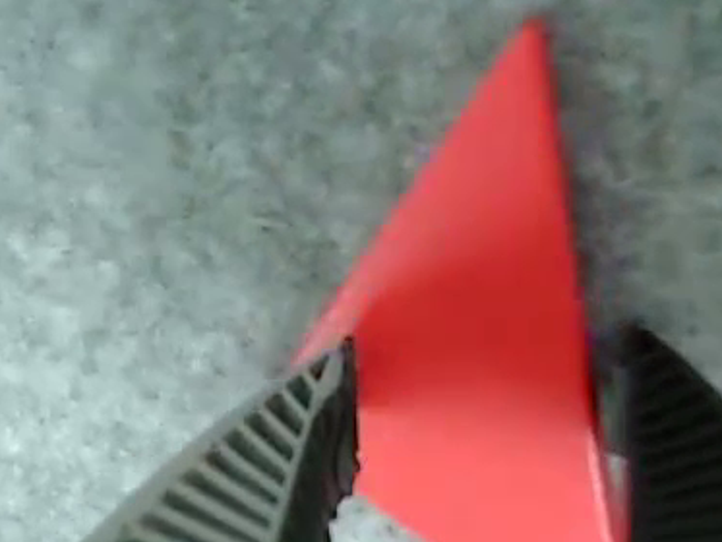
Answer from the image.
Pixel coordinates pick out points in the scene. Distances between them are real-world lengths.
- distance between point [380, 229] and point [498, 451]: 0.03 m
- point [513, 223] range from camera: 0.10 m
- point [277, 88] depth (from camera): 0.11 m
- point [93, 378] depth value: 0.13 m
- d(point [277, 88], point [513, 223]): 0.03 m
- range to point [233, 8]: 0.10 m
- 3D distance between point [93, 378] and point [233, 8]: 0.05 m
